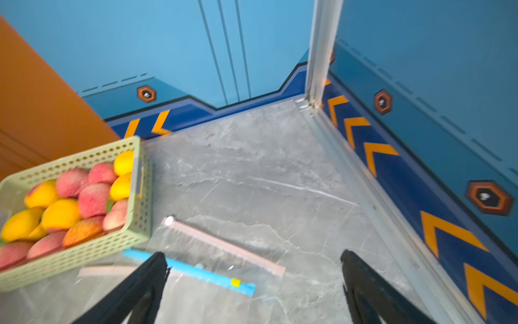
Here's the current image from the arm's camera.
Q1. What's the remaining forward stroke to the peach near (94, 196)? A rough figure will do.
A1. Along where the gripper points, the separation between its tips and the peach near (94, 196) is 22 centimetres.

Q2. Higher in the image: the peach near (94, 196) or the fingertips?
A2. The peach near (94, 196) is higher in the image.

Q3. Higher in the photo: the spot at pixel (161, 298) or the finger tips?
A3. In the photo, the finger tips appear higher than the spot at pixel (161, 298).

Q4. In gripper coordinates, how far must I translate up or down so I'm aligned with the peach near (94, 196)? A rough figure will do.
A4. In the end effector's frame, the vertical correction needed to align with the peach near (94, 196) is 13 centimetres down.

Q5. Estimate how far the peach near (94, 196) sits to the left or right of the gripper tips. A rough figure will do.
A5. Seen from the wrist camera, the peach near (94, 196) is offset from the fingertips by 31 centimetres to the left.

